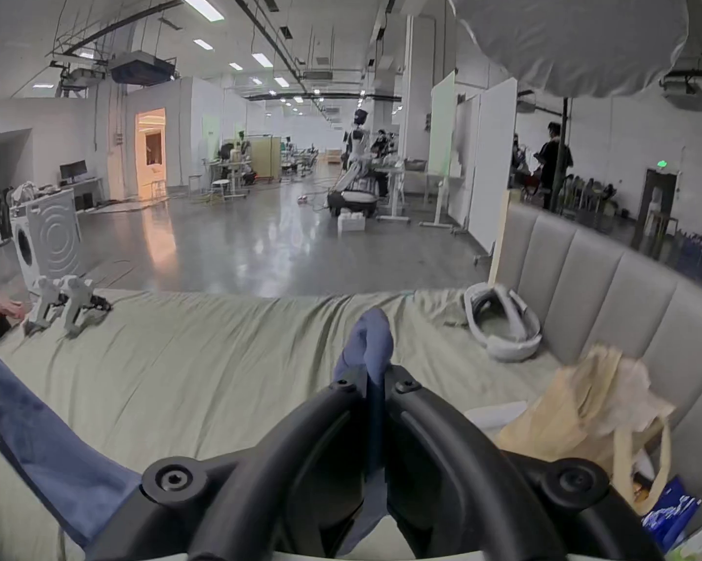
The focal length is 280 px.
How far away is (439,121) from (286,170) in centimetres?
409.9

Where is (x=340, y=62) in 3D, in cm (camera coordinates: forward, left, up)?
(565.3, 40.1, 555.8)

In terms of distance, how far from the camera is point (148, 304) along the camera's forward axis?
33.17 inches

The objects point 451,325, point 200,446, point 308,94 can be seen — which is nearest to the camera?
point 200,446

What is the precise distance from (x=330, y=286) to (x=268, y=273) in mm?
608

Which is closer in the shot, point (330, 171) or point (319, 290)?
point (319, 290)

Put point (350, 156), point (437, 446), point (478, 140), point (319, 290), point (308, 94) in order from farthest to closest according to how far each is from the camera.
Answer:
point (308, 94) → point (350, 156) → point (478, 140) → point (319, 290) → point (437, 446)

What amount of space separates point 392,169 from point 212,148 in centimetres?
500.3

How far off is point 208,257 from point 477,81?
6389 millimetres

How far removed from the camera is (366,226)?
362.1 cm

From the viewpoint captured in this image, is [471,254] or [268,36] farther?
[268,36]

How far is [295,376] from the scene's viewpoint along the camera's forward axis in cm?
62.0

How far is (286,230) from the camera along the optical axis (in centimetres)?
344.1

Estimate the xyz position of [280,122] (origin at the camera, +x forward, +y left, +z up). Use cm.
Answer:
(604.9, 184.4, 388.8)

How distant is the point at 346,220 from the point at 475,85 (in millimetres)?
4862

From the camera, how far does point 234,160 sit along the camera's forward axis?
535.8 cm

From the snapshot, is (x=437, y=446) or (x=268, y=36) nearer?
(x=437, y=446)

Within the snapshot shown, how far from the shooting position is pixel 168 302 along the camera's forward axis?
869 millimetres

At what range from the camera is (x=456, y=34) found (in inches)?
155.76

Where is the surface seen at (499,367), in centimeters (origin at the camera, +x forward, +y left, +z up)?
(61.7, -36.8, -22.9)

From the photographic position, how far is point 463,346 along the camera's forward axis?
701 millimetres

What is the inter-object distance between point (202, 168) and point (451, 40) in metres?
6.399

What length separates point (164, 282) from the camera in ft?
7.041
